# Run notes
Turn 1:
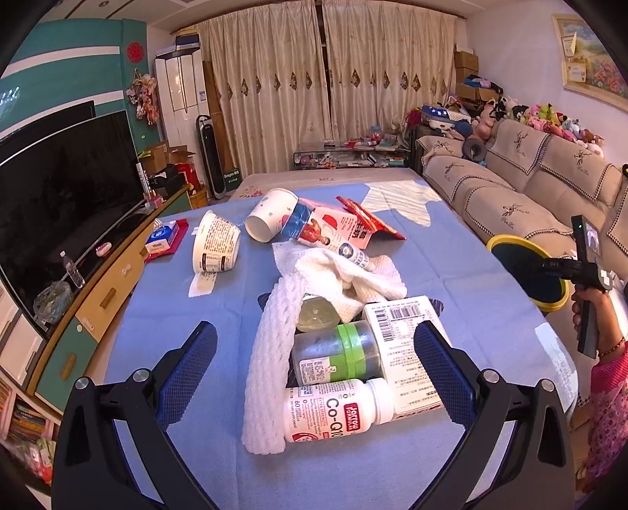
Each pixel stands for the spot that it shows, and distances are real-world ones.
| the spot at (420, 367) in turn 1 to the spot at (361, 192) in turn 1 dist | 38.8cm |
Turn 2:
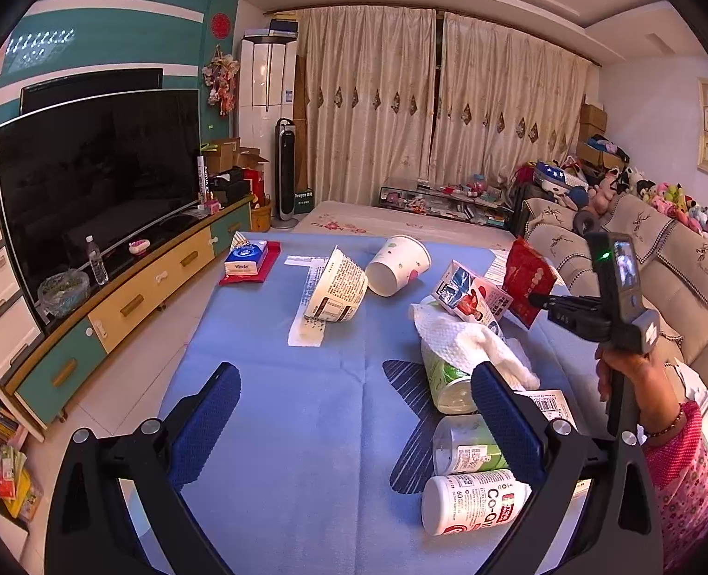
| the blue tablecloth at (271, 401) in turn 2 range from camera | 24.3cm |
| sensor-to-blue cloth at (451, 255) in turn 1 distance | 33.4cm |
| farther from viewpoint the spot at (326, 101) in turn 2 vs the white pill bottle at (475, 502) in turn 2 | The spot at (326, 101) in turn 2 |
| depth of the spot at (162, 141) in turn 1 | 198.0cm |
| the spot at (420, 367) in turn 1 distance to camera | 17.5cm |
